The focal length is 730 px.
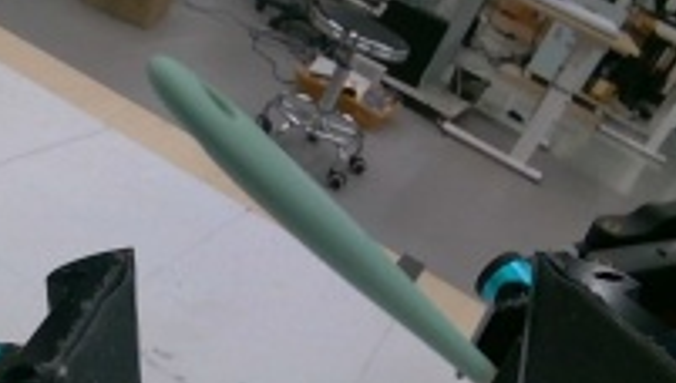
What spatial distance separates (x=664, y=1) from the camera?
448.7 cm

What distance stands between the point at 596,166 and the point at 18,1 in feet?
10.056

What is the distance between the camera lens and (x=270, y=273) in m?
0.458

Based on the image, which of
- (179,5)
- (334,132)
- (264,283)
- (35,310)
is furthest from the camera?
(179,5)

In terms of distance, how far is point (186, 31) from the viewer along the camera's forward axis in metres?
2.923

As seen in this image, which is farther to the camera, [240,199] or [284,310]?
[240,199]

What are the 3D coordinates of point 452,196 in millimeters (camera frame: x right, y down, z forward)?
(410, 25, 2741)

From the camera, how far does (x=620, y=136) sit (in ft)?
14.487

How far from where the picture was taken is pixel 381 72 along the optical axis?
3211 millimetres

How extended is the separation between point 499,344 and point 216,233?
31.9 centimetres

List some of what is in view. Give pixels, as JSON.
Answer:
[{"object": "utensil", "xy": [304, 206]}]

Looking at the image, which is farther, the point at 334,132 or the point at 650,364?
the point at 334,132

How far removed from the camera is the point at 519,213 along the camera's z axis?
289.2 centimetres

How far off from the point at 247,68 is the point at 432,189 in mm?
841

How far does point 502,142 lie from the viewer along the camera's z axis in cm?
371.5

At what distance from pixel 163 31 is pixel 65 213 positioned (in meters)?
2.521

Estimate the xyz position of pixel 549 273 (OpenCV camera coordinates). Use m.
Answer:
(0.029, 0.012, 0.103)

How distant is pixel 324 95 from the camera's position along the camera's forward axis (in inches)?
100.35
